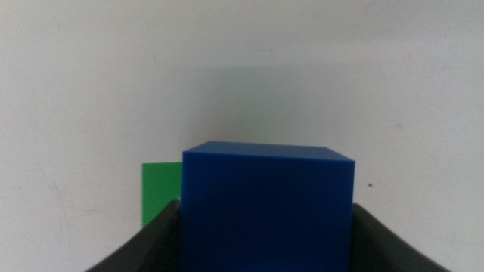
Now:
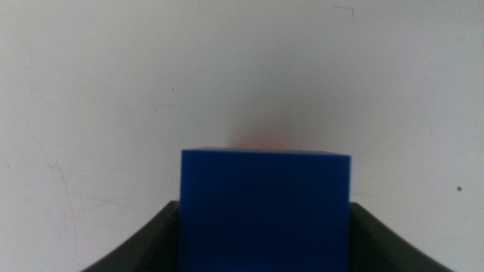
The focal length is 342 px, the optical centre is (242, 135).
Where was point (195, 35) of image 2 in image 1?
[161, 78]
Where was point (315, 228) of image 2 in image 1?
moved
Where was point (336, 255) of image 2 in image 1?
on the gripper
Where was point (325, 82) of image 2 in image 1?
[268, 108]
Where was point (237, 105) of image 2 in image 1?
[197, 132]
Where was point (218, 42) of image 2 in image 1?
[180, 83]
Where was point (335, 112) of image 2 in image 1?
[278, 132]
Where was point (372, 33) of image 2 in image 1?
[305, 65]
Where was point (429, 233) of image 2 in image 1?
hidden
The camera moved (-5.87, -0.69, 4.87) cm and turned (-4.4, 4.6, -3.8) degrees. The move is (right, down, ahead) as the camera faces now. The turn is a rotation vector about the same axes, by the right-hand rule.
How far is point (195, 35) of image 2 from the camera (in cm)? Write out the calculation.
Same point in image 1: (161, 78)
Lens distortion: small
Without the rotation = (161, 78) rotated by (4.4, -4.6, 3.8) degrees = (135, 43)
Shift in x = 135 − 195 = -60 px
Pixels from centre = 135 − 242 = -107 px
Depth = (focal length × move right − pixels from centre × move ahead) ÷ shift = (342 × (-5.87) − (-107) × 4.87) ÷ (-60) = (-2007.54 − (-521.09)) ÷ (-60) = -1486.45 ÷ (-60) = 24.8 cm
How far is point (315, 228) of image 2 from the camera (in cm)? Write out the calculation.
Same point in image 1: it moved, so can't triangulate
Depth ≈ 10.9 cm
